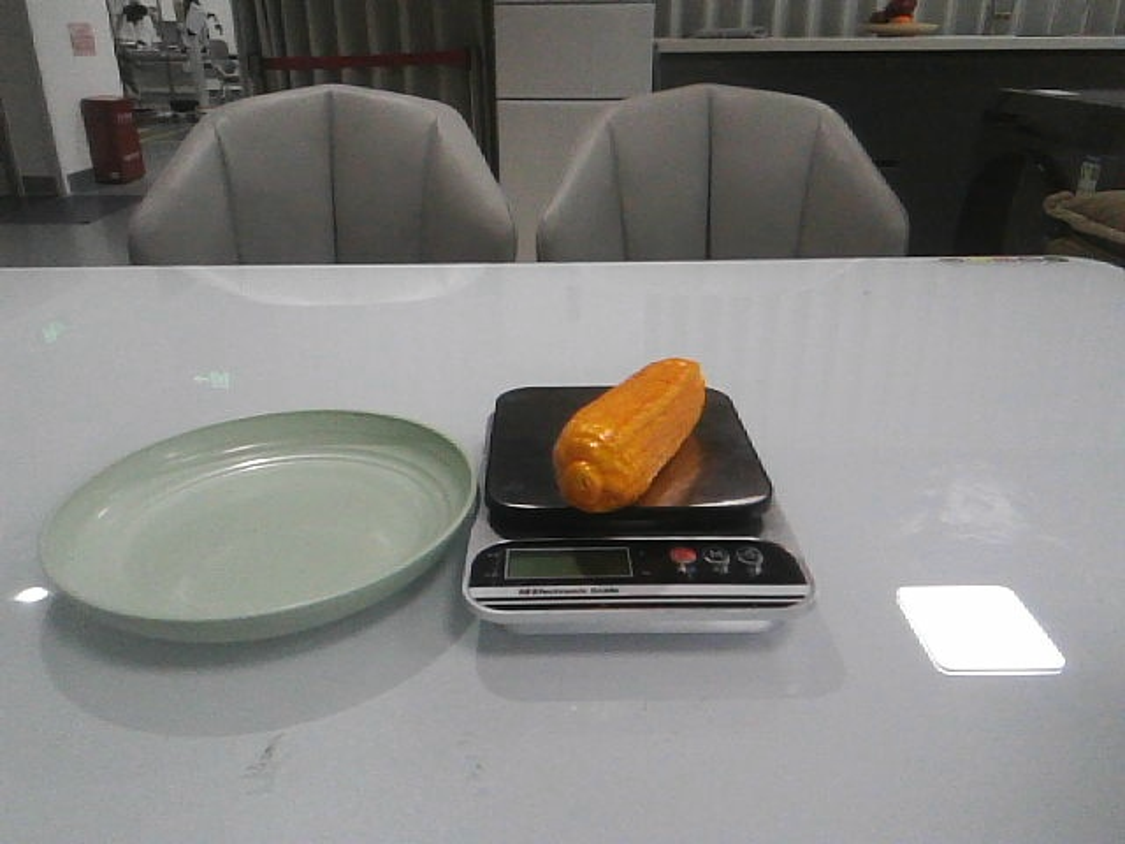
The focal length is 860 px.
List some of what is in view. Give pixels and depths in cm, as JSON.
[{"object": "beige cushion at right", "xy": [1087, 224], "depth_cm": 161.5}]
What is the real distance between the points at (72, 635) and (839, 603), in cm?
33.8
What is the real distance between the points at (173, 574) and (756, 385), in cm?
40.6
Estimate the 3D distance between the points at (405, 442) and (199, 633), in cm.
18.4
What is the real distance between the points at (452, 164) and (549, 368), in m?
0.597
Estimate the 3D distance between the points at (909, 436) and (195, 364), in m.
0.534
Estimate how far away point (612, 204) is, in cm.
118.7
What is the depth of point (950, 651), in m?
0.361
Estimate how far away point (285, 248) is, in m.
1.186
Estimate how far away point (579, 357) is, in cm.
69.8
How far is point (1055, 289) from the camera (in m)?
0.868
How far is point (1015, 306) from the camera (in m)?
0.808
